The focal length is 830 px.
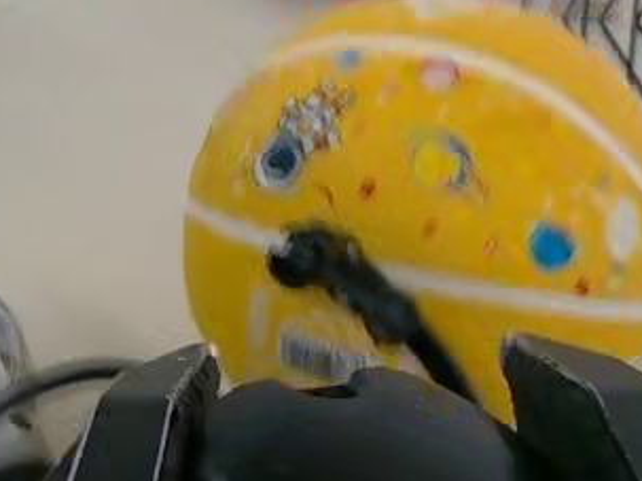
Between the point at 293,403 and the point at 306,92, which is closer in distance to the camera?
the point at 293,403

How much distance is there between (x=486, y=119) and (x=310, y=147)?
0.174 ft

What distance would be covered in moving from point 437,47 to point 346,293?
0.08 m

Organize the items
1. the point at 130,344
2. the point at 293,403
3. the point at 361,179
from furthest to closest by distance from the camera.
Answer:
the point at 130,344, the point at 361,179, the point at 293,403

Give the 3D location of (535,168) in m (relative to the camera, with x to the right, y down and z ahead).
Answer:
(0.063, -0.021, 0.254)

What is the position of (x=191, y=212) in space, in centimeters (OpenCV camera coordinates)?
(-4.4, -0.9, 28.6)

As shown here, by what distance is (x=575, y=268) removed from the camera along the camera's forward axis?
0.845 feet

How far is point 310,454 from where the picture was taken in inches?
2.89

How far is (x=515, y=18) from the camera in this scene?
10.90 inches

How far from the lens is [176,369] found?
8.5cm

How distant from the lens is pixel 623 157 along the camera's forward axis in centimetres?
26.8

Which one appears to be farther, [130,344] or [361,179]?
[130,344]

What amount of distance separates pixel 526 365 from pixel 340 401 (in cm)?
2.1

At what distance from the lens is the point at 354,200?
250mm

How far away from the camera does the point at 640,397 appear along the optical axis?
0.07 m

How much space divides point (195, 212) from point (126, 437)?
21.5 centimetres

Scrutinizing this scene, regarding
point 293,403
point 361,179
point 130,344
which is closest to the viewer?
point 293,403

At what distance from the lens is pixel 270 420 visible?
0.08 meters

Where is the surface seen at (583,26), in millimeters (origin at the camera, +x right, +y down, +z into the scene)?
(196, -159, 649)

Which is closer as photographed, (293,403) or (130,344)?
(293,403)

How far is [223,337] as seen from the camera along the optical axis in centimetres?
28.3
